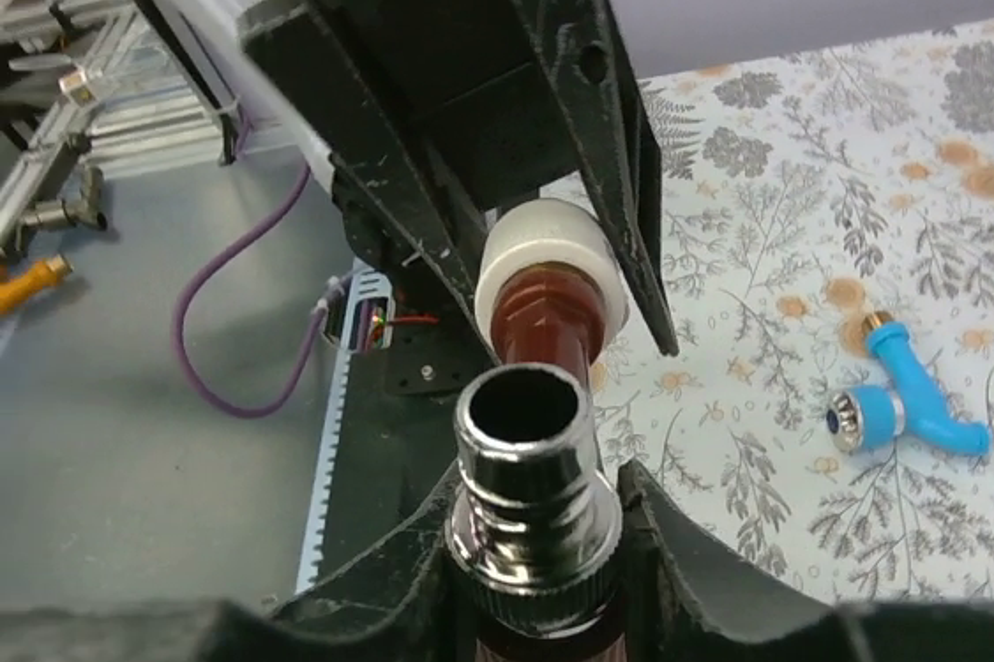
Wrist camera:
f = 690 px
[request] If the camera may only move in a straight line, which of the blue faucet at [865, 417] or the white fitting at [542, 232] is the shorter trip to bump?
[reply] the white fitting
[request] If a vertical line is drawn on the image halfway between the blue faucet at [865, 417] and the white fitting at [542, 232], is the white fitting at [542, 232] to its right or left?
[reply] left
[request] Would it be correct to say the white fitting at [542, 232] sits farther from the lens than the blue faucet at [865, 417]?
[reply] no
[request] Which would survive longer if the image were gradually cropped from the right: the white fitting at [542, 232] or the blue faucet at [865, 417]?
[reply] the white fitting
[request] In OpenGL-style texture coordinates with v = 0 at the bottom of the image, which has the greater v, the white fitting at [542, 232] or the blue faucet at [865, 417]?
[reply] the white fitting
